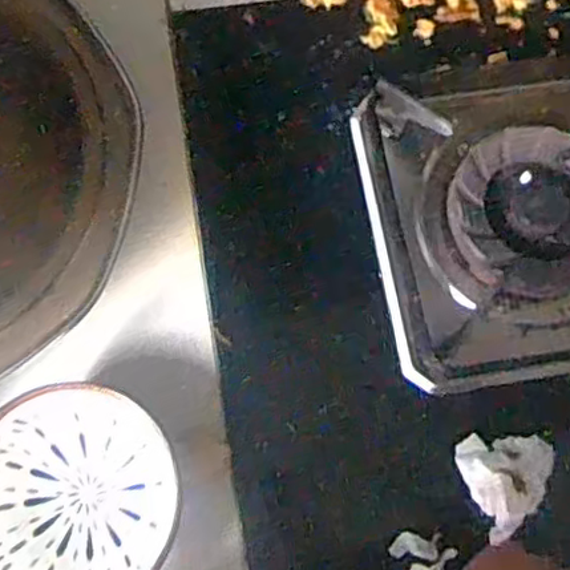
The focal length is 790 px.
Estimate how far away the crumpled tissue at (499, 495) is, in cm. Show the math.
Edge pixels: (498, 438), (498, 544)
Actual span: about 6.7 cm
Span in the image = 544 - 438 = 106 px
Distance from the camera = focal length * actual span / span in the image = 790 * 6.7 / 106 = 49.9 cm
